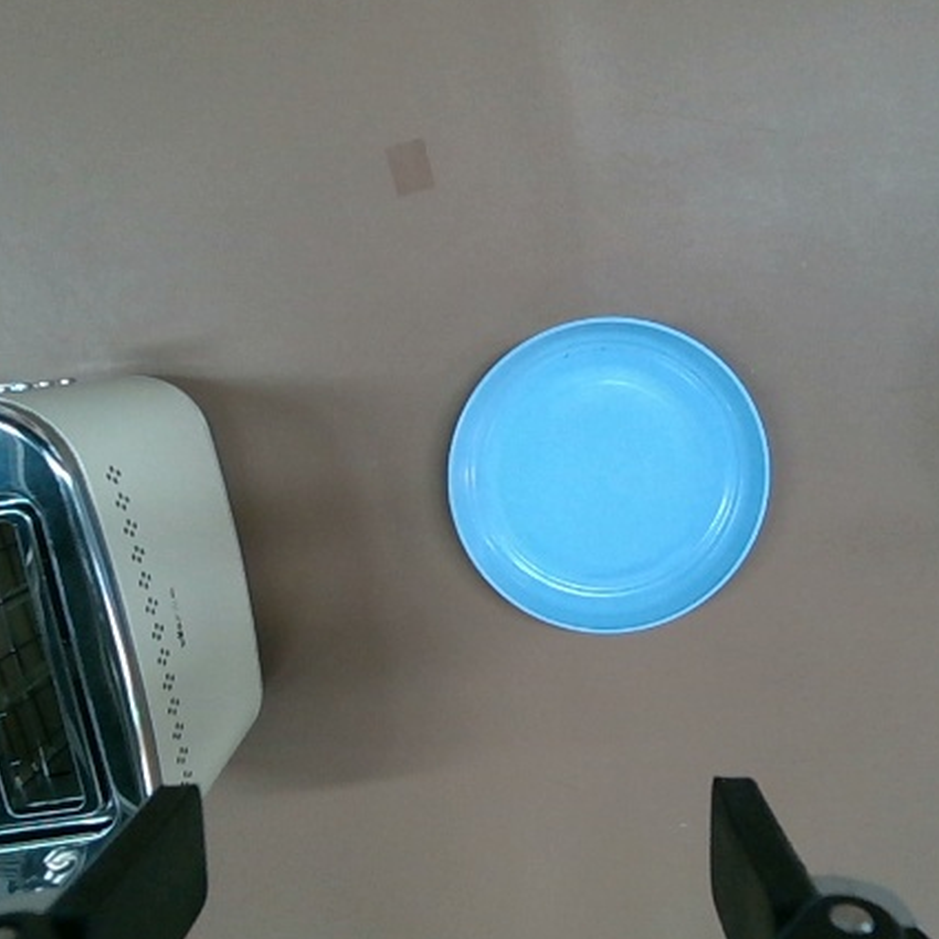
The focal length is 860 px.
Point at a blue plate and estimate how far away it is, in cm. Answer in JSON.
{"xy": [610, 458], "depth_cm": 54.5}
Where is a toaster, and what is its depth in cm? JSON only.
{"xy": [56, 509], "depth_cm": 37.0}
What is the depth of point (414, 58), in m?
0.510
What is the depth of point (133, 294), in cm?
53.4
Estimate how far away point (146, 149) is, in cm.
51.8
